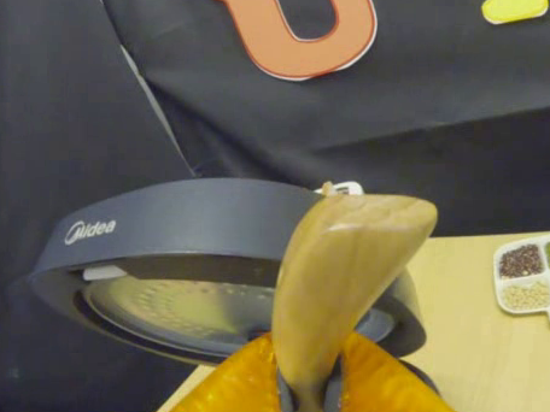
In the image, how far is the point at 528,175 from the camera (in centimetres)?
59.6

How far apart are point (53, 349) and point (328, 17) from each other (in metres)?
1.161

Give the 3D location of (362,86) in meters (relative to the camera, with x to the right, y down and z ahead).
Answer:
(0.155, -0.242, 0.643)

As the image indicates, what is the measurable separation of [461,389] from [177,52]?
2.790ft

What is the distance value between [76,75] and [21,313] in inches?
28.40

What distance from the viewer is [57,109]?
0.715 metres

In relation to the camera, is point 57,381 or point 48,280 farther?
point 57,381

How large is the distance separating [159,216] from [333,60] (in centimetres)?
59.8

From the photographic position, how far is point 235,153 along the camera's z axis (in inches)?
33.17

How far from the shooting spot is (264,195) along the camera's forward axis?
0.469ft

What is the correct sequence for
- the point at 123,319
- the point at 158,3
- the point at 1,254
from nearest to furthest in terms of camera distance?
the point at 123,319, the point at 158,3, the point at 1,254

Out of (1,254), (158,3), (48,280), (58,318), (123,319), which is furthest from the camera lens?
(58,318)

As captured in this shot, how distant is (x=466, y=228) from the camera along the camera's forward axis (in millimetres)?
710

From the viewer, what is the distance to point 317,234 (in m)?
0.089

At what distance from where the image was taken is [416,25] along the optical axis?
54.4cm

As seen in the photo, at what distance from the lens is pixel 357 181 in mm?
749

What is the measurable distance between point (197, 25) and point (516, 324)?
0.825 metres

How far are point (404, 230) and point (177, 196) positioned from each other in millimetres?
87

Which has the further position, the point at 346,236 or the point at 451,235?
the point at 451,235

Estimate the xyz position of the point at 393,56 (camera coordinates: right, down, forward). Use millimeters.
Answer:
(201, -290, 590)

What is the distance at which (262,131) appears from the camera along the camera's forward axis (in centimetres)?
77.0

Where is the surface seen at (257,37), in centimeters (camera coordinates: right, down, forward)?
(-3.8, -35.8, 66.5)

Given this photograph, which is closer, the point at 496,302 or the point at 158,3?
the point at 496,302
